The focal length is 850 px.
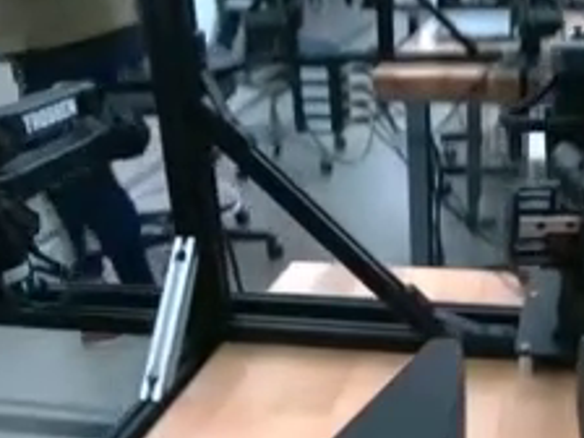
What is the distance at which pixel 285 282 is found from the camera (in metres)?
0.94

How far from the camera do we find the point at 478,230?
2497 mm

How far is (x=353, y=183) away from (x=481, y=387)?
102.60 inches

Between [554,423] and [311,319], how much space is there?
280 mm

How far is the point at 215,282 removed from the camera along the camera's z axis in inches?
33.48

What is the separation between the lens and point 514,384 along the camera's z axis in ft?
2.35

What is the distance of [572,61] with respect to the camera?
59.7 cm

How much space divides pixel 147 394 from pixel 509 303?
0.35m

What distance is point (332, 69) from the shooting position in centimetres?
216.3

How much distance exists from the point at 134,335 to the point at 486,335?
1.207 feet

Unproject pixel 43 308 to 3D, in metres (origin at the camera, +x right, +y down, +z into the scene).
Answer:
(-0.252, 0.095, 0.941)

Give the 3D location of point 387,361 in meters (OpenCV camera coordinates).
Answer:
(0.091, 0.133, 0.781)

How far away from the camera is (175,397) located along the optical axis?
2.534ft

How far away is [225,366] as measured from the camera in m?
0.81

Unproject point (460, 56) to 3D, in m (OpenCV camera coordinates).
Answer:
(0.426, -0.408, 2.072)

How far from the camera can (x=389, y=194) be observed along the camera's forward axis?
3.13 meters

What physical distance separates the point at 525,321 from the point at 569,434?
0.460 feet

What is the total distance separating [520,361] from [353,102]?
1.52 meters
